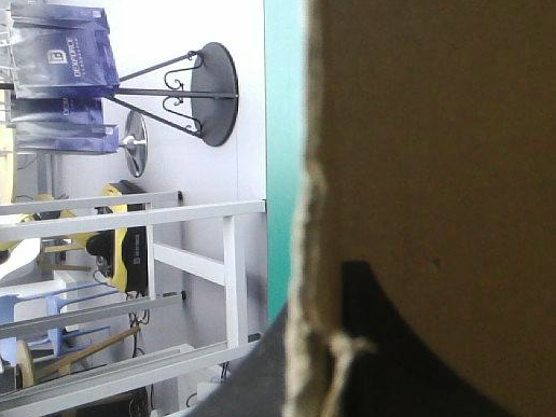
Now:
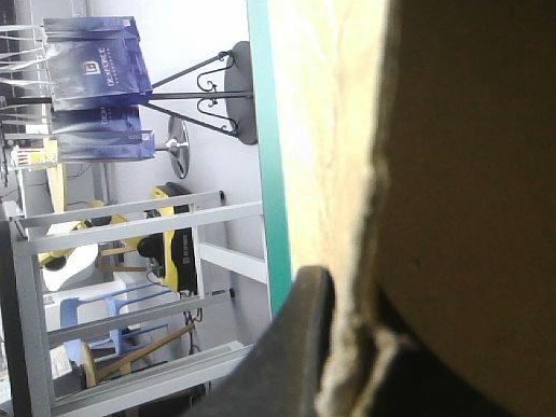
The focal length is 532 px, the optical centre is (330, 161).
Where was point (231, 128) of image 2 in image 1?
[195, 128]
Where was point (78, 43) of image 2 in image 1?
[45, 31]
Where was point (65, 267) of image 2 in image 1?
[7, 261]
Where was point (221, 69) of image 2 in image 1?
[189, 68]
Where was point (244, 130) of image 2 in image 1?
[208, 131]
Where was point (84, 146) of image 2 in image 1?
[44, 136]
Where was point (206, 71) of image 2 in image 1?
[174, 69]
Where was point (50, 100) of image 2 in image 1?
[11, 87]
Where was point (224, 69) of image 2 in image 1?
[192, 69]
